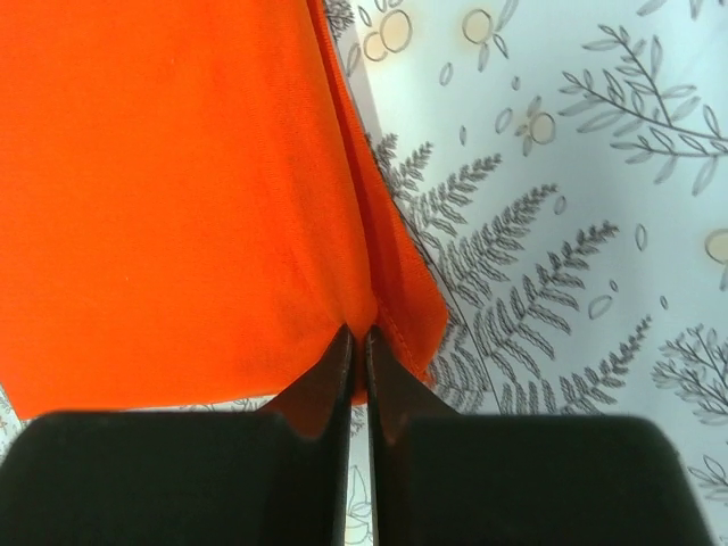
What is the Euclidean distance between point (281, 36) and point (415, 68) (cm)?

The 3D distance between point (281, 36) and point (415, 68) comes to 4.3cm.

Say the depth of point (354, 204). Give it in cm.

The scene depth at point (354, 204) is 14.6cm.

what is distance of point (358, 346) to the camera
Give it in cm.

Relative to the camera, point (358, 346) sits at a depth of 14.9cm.

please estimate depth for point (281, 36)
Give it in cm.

Point (281, 36) sits 13.8cm from the camera.

